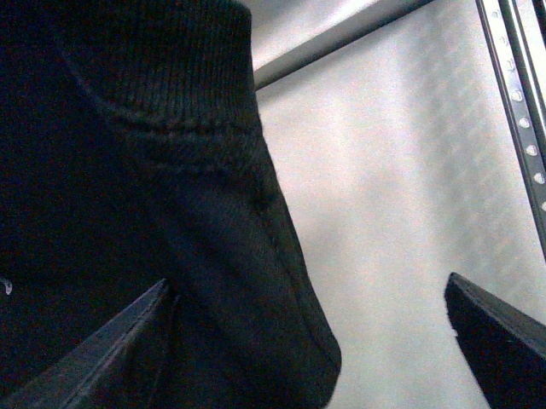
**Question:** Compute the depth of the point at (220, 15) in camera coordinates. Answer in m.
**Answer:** Around 0.07 m.

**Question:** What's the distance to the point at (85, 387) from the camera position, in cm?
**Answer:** The depth is 6 cm.

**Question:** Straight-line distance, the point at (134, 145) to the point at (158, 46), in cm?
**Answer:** 2 cm

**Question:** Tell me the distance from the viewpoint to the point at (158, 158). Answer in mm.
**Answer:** Approximately 67 mm.

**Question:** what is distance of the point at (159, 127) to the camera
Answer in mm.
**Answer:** 65 mm from the camera.

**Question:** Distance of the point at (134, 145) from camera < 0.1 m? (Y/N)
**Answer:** Y

